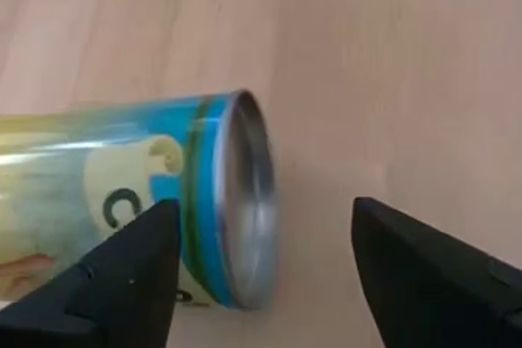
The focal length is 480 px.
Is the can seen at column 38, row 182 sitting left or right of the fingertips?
left
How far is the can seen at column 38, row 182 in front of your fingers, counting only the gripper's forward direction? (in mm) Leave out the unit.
27
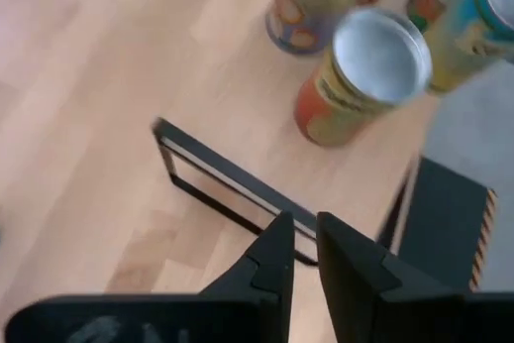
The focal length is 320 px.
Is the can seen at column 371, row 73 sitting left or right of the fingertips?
right
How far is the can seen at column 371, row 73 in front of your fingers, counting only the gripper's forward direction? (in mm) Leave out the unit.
120
